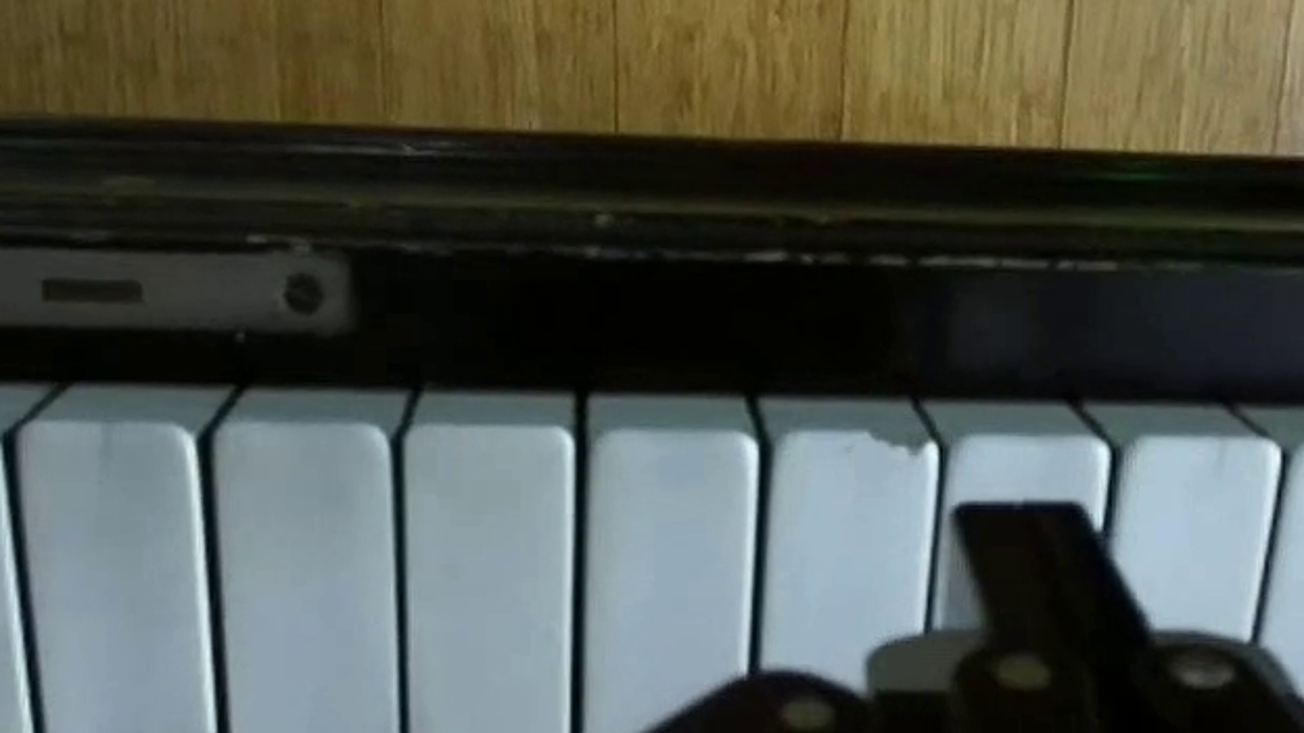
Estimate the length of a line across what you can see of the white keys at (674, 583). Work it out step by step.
True span ≈ 2.3 cm
Edges: (581, 579), (753, 587)
Apparent span = √((753 − 581)² + (587 − 579)²) = 172 px
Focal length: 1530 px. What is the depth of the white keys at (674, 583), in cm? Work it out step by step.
Depth = focal length × true span ÷ apparent span = 1530 × 2.3 ÷ 172 = 20.5 cm
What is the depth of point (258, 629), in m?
0.201
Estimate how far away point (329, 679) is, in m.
0.204
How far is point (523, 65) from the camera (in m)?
0.894
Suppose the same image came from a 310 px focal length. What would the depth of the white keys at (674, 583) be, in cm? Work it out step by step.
Depth = focal length × true span ÷ apparent span = 310 × 2.3 ÷ 172 = 4.1 cm
